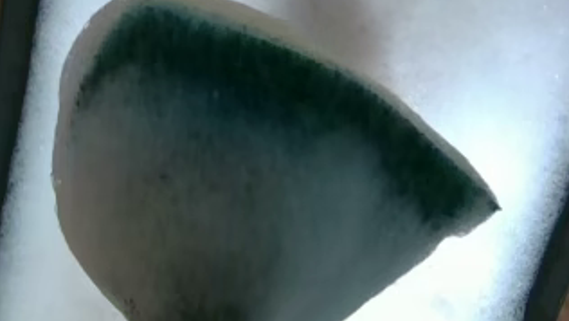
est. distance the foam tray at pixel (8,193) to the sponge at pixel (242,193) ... 164 millimeters.
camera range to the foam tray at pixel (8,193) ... 208 millimeters.
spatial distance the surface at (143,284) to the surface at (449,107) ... 141 millimeters.
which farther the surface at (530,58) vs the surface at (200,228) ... The surface at (530,58).
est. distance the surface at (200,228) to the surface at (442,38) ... 136 millimeters.
